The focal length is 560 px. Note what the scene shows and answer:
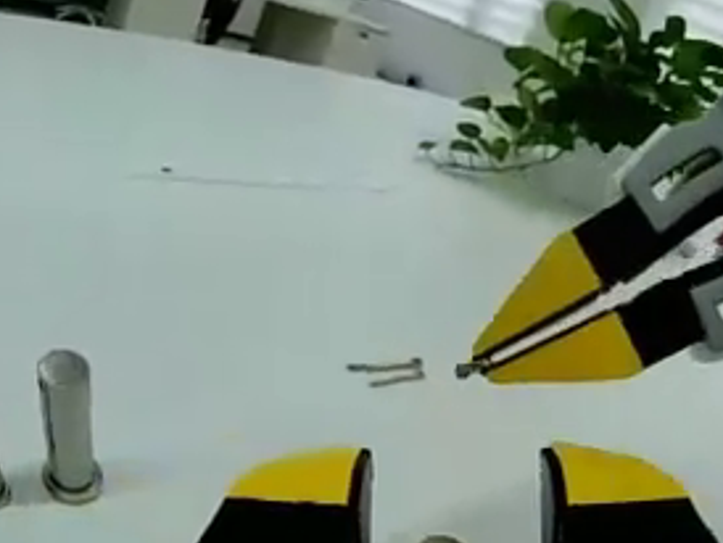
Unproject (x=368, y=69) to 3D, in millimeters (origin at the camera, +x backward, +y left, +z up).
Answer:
(-3359, -22, 1264)

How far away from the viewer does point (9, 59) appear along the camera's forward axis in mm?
580

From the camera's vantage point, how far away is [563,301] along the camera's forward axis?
16.0cm

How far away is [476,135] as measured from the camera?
0.776 m

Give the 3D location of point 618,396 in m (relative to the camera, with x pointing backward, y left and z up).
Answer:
(-0.390, -0.193, -0.101)

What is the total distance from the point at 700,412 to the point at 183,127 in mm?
588

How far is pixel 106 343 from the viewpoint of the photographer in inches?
10.85

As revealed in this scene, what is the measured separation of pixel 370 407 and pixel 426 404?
0.037 metres

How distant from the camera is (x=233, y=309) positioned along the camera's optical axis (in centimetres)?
34.3

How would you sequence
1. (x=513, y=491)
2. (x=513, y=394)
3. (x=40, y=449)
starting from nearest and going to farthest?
(x=40, y=449)
(x=513, y=491)
(x=513, y=394)

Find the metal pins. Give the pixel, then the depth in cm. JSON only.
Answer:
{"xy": [67, 425], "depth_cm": 17.3}

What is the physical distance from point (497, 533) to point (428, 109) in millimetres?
1064

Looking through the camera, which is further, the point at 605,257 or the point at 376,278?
the point at 376,278

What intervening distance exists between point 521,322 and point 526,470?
168 millimetres

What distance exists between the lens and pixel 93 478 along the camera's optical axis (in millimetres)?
200

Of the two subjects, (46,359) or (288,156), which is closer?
(46,359)

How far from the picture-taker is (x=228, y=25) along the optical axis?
12.634ft

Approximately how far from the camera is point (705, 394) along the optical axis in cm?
42.9
